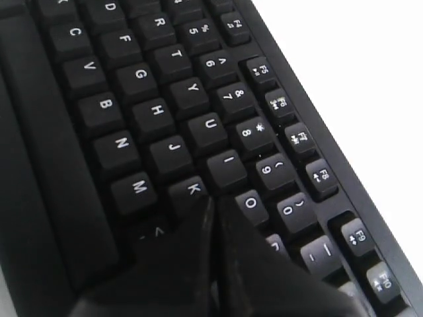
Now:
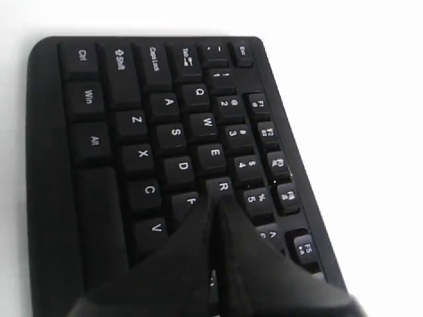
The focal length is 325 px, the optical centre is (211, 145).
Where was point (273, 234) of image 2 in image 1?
[224, 59]
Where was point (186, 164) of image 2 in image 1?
[113, 5]
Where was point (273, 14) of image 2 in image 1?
out of view
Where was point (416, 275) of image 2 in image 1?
[399, 100]
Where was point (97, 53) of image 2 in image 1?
out of view
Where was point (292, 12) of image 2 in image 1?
out of view
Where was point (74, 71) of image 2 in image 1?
out of view
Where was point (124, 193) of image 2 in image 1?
[48, 38]
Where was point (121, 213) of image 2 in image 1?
[49, 57]
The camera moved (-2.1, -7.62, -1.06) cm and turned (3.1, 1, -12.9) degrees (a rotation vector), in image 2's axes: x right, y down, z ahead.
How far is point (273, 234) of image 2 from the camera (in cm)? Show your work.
In image 1: (224, 59)
Lens distortion: small
With the camera's turn undone = (224, 59) rotated by (-3.1, -1, 12.9) degrees = (235, 82)
Disparity in y = 82 - 234 = -152 px
Pixels from centre = 82 - 145 = -63 px
Depth = (focal length * move down - pixels from centre * move ahead) / disparity = (325 * (-7.62) - (-63) * (-1.06)) / (-152) = (-2476.5 - 66.78) / (-152) = -2543.28 / (-152) = 16.7 cm
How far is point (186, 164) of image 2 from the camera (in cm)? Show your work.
In image 1: (113, 5)
Lens distortion: small
With the camera's turn undone = (113, 5) rotated by (-3.1, -1, 12.9) degrees = (140, 6)
Disparity in y = 6 - 164 = -158 px
Pixels from centre = 6 - 145 = -139 px
Depth = (focal length * move down - pixels from centre * move ahead) / disparity = (325 * (-7.62) - (-139) * (-1.06)) / (-158) = (-2476.5 - 147.34) / (-158) = -2623.84 / (-158) = 16.6 cm
